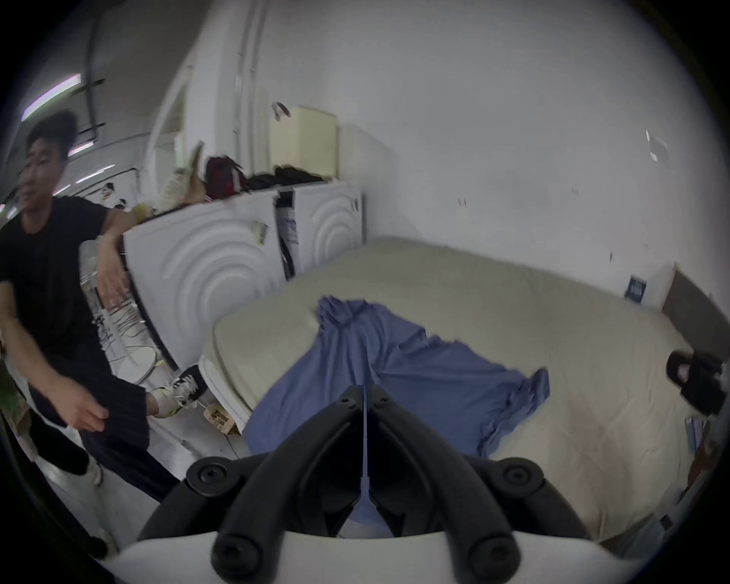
> Point x=243, y=401 and point x=346, y=260: which of them is farther from the lens?
point x=346, y=260
> Point x=537, y=356 or point x=493, y=446, farther from camera?
point x=537, y=356
> How far is point x=386, y=407 to point x=537, y=356? Give it in m.
approx. 0.486 metres
> closer to camera: point x=409, y=270 or point x=265, y=347?
point x=265, y=347
